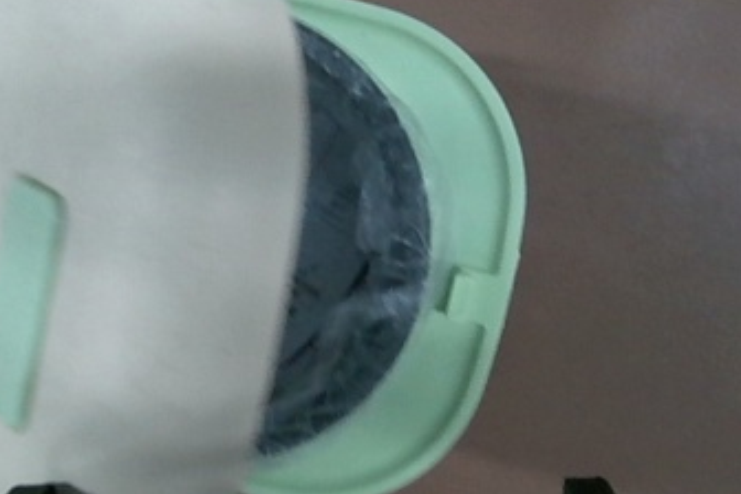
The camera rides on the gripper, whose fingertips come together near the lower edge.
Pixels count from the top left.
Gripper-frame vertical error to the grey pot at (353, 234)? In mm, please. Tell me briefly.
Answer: Go 32 mm up.
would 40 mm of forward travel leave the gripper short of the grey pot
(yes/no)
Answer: yes
